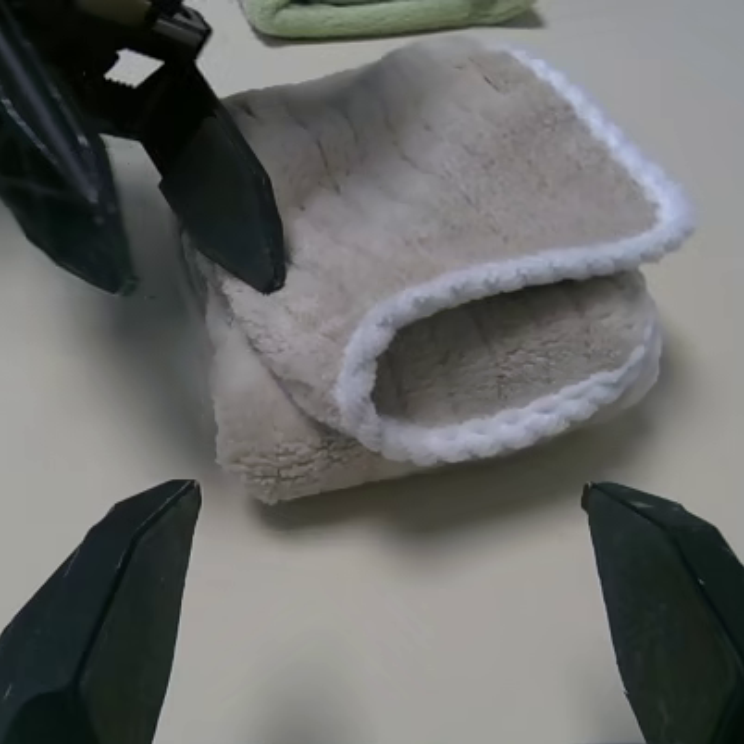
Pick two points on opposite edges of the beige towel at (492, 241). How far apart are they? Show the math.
Real size ≈ 14.3 cm
Endpoints: (203, 303), (684, 201)
Size in the image = sqrt((684 - 203)^2 + (303 - 201)^2) = 492 px
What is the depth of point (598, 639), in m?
0.179
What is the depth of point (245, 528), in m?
0.196
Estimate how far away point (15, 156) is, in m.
0.156
